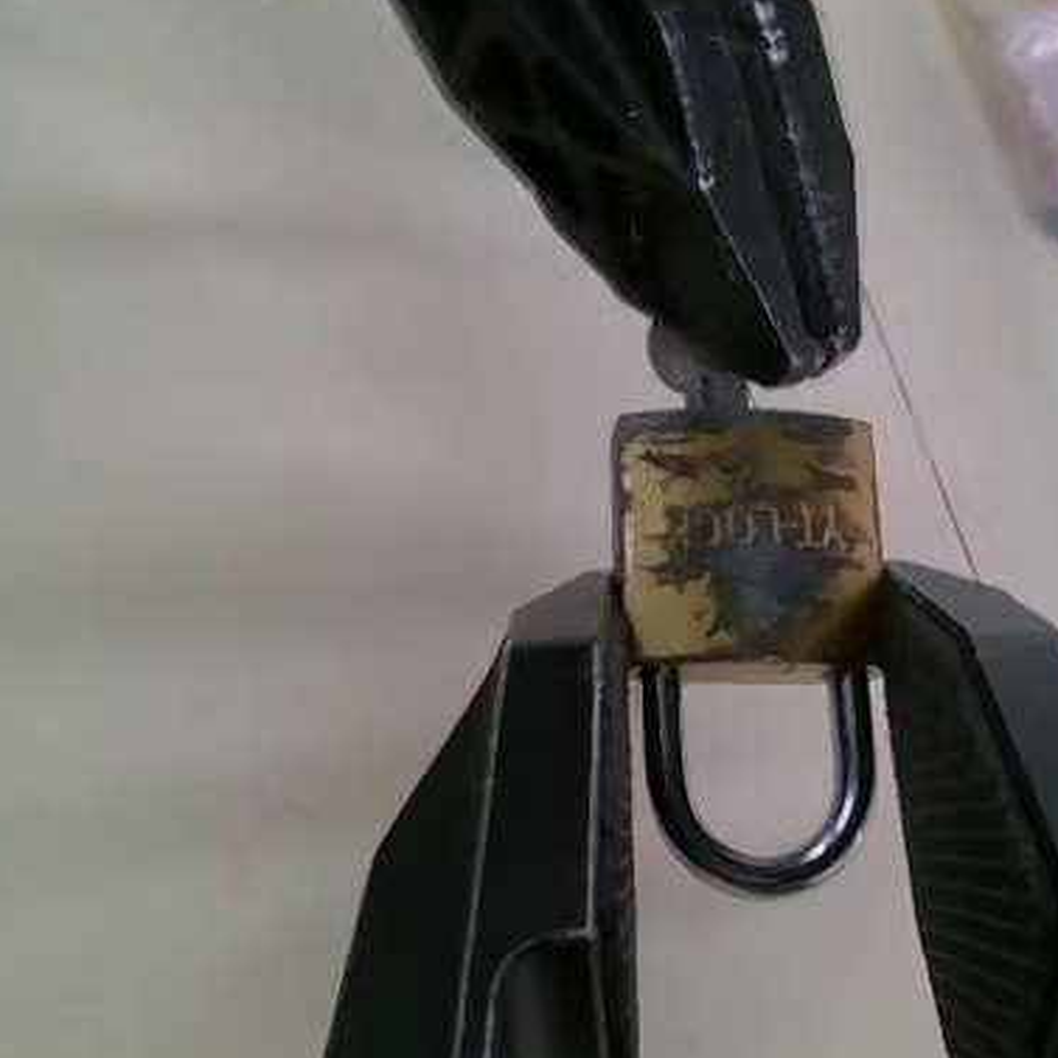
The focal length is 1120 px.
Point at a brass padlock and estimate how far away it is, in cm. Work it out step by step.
Pixel: (750, 562)
Edges: (617, 547), (878, 535)
Span in the image = sqrt((878 - 617)^2 + (547 - 535)^2) = 261 px
Actual span ≈ 2.3 cm
Depth = focal length * actual span / span in the image = 1120 * 2.3 / 261 = 9.9 cm
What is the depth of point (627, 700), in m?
0.087
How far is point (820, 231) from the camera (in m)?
0.100
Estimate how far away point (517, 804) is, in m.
0.067
